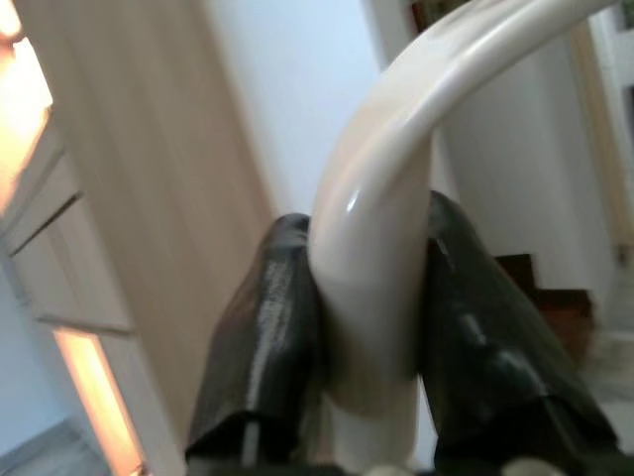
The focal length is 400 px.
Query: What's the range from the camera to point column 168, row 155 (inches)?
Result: 34 in
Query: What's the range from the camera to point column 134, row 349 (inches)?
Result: 33 in
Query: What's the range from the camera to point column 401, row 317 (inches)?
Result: 3 in
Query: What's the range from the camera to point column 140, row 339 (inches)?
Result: 32 in
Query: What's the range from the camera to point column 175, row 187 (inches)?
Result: 34 in
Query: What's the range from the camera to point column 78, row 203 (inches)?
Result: 32 in
